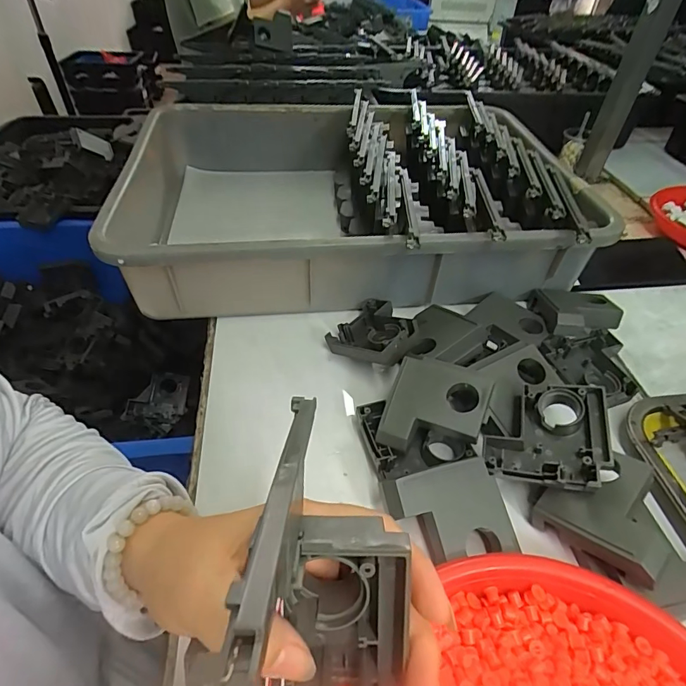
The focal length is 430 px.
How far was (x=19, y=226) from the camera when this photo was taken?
0.758 m

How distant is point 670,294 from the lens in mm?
509

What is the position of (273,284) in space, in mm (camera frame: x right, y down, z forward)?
(-68, -58, 423)

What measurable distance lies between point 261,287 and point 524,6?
1.481 meters

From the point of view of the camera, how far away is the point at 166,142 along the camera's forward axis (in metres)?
0.593

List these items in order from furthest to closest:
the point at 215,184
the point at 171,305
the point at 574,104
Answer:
the point at 574,104, the point at 215,184, the point at 171,305

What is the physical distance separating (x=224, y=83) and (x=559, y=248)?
0.522 meters

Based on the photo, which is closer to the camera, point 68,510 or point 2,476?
point 68,510

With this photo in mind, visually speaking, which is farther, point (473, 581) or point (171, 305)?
point (171, 305)

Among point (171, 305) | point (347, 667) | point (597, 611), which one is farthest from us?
point (171, 305)

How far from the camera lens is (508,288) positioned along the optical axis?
471mm

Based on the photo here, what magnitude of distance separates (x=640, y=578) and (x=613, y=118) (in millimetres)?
684

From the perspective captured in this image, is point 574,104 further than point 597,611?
Yes

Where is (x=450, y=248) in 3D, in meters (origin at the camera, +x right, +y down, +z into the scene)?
(0.102, -0.089, 0.406)

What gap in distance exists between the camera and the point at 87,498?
23.2 centimetres

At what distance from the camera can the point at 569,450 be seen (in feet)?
1.029

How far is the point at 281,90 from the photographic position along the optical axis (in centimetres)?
67.4

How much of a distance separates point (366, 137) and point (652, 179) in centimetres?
58.4

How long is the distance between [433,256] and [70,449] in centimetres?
33.0

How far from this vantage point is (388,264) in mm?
416

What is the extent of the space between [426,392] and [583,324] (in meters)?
0.188

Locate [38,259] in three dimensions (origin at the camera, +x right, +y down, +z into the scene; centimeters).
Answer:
(-55.6, -15.3, 78.6)

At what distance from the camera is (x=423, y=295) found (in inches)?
17.98
